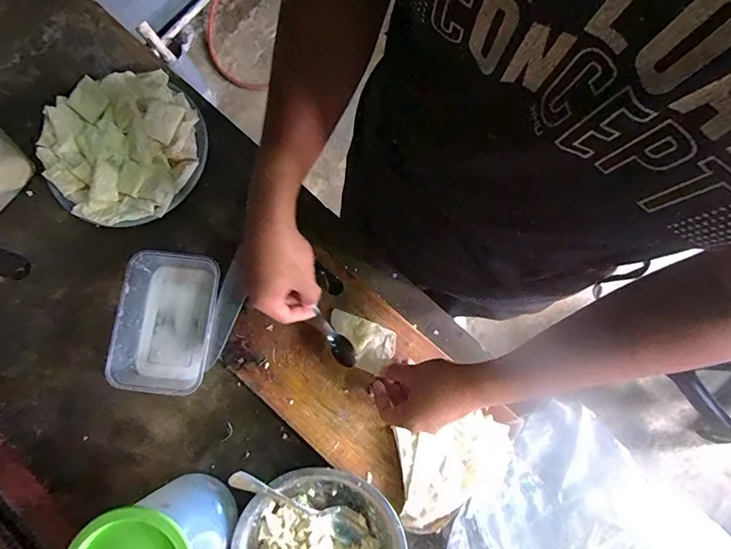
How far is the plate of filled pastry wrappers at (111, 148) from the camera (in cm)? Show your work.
Opposite edges: (35, 148), (207, 148)
Real size parallel to the image plane ≈ 23.3 cm
Apparent size = 207 − 35 = 172 px
Focal length ≈ 410 px
Depth = focal length × real size / apparent size = 410 × 23.3 / 172 = 55.5 cm
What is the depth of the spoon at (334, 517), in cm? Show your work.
Opposite edges: (236, 471), (364, 537)
Real size parallel to the image plane ≈ 16.5 cm
Apparent size = √((364 − 236)² + (537 − 471)²) = 144 px
Depth = focal length × real size / apparent size = 410 × 16.5 / 144 = 47.0 cm
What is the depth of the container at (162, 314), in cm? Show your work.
Opposite edges: (174, 252), (153, 394)
Real size parallel to the image plane ≈ 18.3 cm
Apparent size = √((174 − 153)² + (394 − 252)²) = 144 px
Depth = focal length × real size / apparent size = 410 × 18.3 / 144 = 52.1 cm
